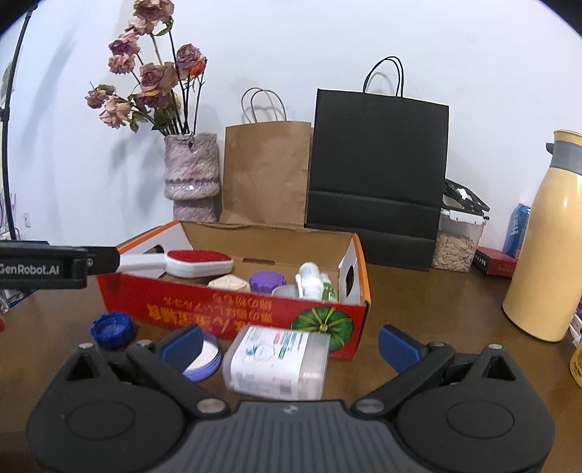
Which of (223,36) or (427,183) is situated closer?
(427,183)

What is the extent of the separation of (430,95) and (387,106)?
6.57 inches

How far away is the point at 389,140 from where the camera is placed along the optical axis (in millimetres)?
426

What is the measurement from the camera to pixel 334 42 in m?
0.452

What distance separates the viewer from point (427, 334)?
0.302m

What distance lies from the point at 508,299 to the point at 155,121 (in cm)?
78.0

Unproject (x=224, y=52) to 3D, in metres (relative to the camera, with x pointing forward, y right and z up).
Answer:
(0.507, -0.168, 0.523)

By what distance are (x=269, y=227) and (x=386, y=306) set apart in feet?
0.757

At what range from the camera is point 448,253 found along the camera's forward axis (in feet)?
1.567

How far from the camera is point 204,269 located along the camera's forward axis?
0.359 meters

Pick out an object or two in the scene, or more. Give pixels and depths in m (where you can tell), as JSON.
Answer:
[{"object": "clear rectangular container", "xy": [276, 360]}, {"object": "round purple-rimmed lid", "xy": [207, 358], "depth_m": 0.245}, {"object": "vase", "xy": [191, 175], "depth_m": 0.525}, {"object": "blue cap", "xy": [111, 329], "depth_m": 0.256}]

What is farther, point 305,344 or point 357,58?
point 357,58

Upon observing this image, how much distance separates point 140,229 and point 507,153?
105.0cm

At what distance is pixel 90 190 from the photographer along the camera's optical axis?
75.5 cm

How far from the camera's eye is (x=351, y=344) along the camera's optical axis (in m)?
0.253

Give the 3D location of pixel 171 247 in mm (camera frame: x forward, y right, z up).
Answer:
(440, -211, 27)

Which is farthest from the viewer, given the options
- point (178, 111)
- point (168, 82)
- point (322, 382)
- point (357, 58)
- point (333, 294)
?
point (178, 111)

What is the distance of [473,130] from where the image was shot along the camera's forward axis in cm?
45.7
